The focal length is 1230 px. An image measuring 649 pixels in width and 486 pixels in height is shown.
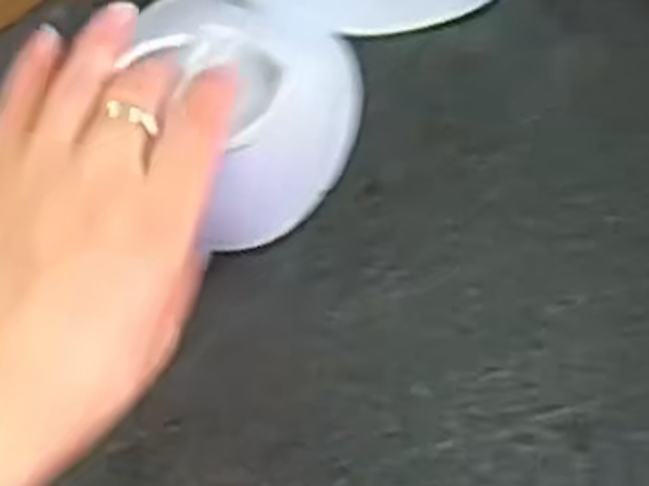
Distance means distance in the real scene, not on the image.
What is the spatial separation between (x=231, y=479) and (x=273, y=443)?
20 mm

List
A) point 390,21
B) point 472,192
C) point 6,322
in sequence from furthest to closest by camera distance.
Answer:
point 390,21 → point 472,192 → point 6,322

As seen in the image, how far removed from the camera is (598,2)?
0.585 metres

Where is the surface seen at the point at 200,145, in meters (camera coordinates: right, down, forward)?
(-0.041, -0.032, 0.406)

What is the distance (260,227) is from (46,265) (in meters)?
0.132

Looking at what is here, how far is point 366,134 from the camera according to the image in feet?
1.727

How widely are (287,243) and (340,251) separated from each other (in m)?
0.021

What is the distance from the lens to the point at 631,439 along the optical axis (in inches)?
17.12

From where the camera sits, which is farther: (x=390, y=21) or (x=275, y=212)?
(x=390, y=21)

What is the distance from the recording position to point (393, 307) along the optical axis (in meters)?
0.474

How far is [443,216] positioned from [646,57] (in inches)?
5.36

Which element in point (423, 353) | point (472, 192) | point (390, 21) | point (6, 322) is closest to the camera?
point (6, 322)

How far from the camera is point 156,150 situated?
1.301 ft

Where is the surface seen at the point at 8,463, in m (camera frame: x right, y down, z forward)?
(-0.091, 0.063, 0.356)

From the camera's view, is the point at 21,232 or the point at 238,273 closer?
the point at 21,232

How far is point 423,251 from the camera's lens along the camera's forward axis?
492mm

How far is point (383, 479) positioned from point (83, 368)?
0.119 meters

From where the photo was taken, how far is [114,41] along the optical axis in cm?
42.4

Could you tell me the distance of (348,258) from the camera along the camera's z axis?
0.487m

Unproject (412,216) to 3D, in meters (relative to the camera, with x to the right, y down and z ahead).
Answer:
(0.036, -0.011, 0.502)

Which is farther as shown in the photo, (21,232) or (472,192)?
(472,192)

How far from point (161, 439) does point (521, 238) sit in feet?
0.541

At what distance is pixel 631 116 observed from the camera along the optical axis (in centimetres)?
53.8
